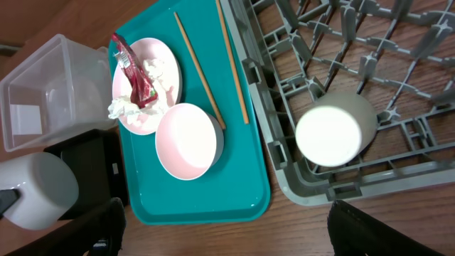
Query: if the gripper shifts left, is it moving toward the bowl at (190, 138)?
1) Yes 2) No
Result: 1)
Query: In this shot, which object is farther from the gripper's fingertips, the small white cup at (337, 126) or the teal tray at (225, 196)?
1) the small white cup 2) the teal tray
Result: 2)
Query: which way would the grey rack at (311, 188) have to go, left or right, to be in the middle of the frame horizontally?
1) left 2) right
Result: 1)
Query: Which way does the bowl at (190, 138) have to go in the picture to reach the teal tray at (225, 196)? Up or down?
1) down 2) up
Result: 1)
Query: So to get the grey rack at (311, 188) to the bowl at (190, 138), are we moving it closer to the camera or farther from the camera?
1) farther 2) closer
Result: 1)
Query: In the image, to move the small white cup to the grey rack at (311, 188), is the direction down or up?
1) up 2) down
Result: 2)
